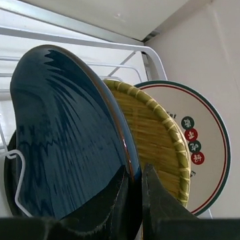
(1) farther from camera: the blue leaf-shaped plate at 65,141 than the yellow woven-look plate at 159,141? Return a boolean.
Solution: False
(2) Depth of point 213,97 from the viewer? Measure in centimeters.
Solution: 49.1 cm
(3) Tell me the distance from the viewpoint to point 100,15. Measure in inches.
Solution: 19.2 in
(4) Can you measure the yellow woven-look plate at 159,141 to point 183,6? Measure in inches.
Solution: 15.1 in
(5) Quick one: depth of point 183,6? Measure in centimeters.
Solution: 51.9 cm
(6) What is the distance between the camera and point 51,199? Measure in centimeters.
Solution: 19.4 cm
